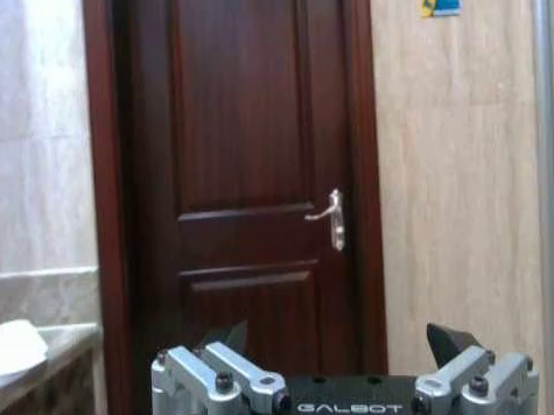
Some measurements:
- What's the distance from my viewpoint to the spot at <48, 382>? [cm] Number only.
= 92.1
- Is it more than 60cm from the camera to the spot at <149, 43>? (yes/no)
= yes
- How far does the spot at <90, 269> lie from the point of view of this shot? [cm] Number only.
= 112.5
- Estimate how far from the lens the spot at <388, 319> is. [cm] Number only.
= 110.0
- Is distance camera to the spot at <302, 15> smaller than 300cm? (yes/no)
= yes
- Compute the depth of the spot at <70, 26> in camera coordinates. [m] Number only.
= 1.135
